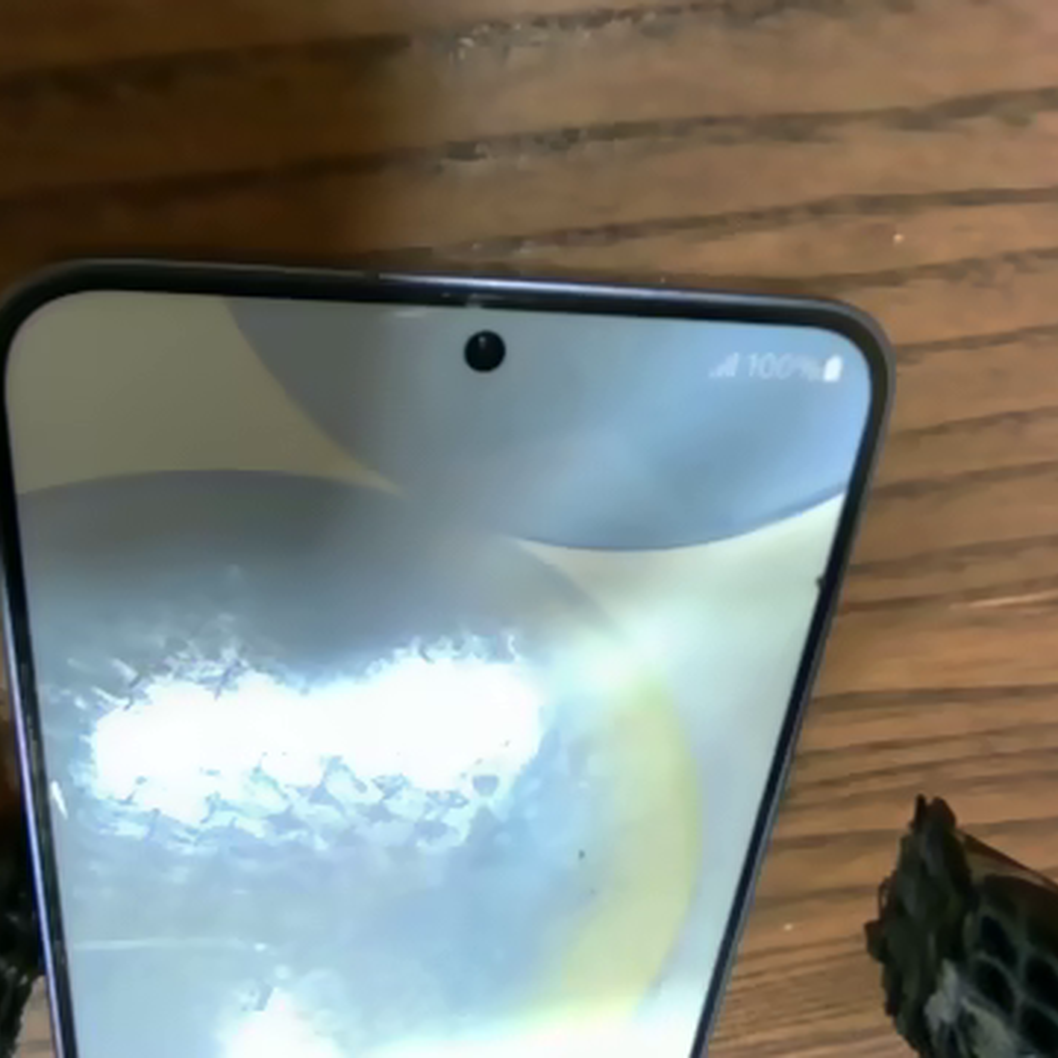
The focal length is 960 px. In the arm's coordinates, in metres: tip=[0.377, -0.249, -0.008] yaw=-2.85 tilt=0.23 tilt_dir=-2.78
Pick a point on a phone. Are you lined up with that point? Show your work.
Phone: pixel (427, 648)
Spot straight below the gripper: (457, 838)
Gap right in the picture ≈ -0.004 m
Gap up in the picture ≈ 0.023 m
Picture right, in the arm's axes = (cos(yaw), sin(yaw)) = (cos(-2.85), sin(-2.85)) = (-0.958, -0.287)
Picture up, in the arm's axes = (-sin(yaw), cos(yaw)) = (0.287, -0.958)
Move = gap right * picture right + gap up * picture up = -0.004 * (-0.958, -0.287) + 0.023 * (0.287, -0.958) = (0.010, -0.021) m
New position = tip + move = (0.377, -0.249) + (0.010, -0.021) = (0.387, -0.270) m
Length of the move = sqrt(0.010^2 + (-0.021)^2) = 0.023 m
Lined up (within 0.02 m)? 0.023 >= 0.02, so no
